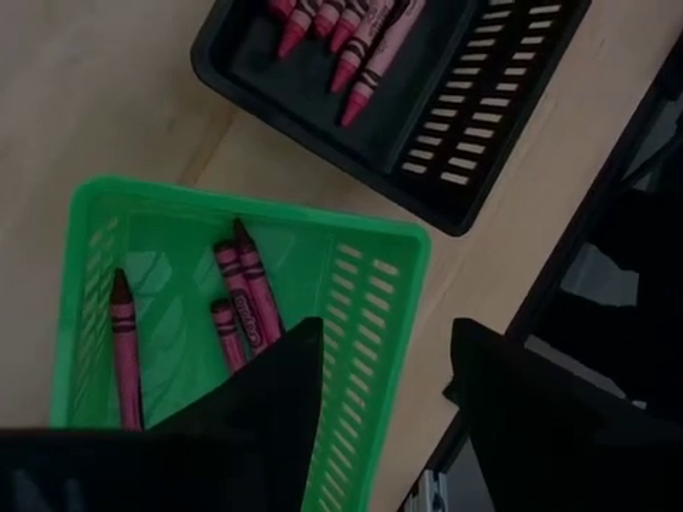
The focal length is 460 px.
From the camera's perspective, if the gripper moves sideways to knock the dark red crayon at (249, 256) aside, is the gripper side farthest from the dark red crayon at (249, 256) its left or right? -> right
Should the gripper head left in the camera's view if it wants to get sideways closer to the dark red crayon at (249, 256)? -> yes
